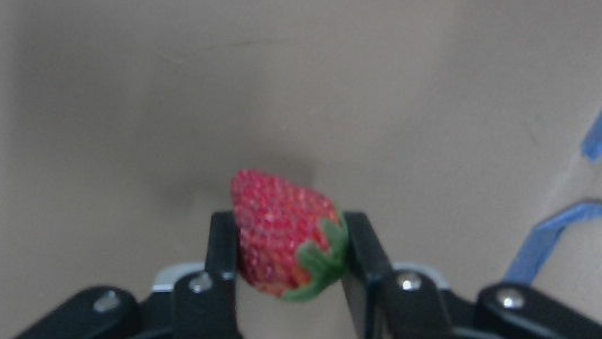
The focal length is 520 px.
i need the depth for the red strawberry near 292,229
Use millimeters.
132 mm
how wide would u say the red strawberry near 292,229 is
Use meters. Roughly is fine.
0.03 m
